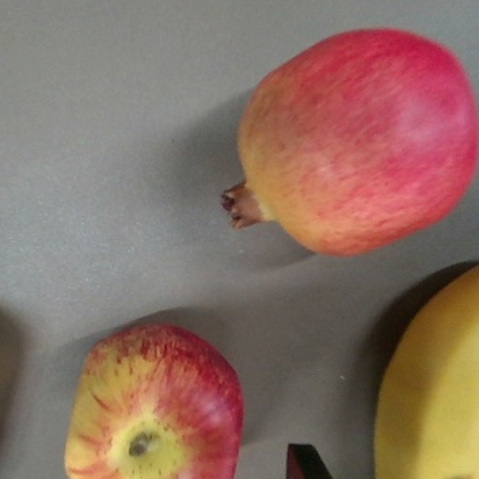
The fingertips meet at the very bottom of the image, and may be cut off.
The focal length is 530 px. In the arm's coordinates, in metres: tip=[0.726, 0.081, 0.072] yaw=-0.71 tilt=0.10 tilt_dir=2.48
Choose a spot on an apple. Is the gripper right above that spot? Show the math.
Apple: at (154, 443)
Going straight down, the gripper lands at: (138, 451)
Error right in the picture ≈ 0.005 m
Error up in the picture ≈ 0.002 m
Picture right, in the arm's axes = (cos(yaw), sin(yaw)) = (cos(-0.71), sin(-0.71)) = (0.758, -0.652)
Picture up, in the arm's axes = (-sin(yaw), cos(yaw)) = (0.652, 0.758)
Move = error right × picture right + error up × picture up = 0.005 × (0.758, -0.652) + 0.002 × (0.652, 0.758) = (0.005, -0.002) m
New position = tip + move = (0.726, 0.081) + (0.005, -0.002) = (0.731, 0.079) m
Distance to move = √(0.005² + (-0.002)²) = 0.005 m
Lined up (within 0.02 m)? 0.005 < 0.02, so yes
